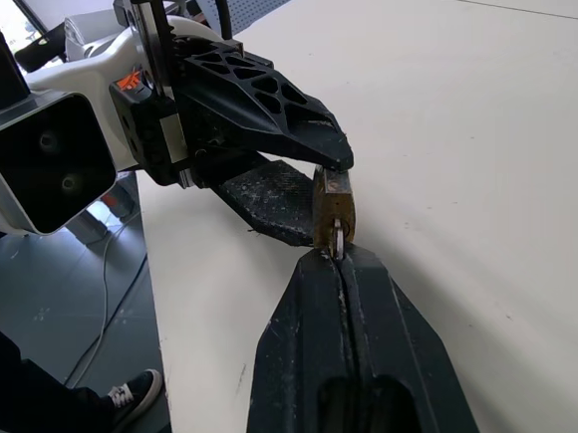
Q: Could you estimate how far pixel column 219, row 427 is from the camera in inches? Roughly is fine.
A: 7 inches.
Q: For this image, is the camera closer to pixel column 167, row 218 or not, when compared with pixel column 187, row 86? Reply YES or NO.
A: NO.
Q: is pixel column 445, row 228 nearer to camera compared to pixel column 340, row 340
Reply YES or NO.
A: NO.
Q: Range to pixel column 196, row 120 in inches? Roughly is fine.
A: 5 inches.
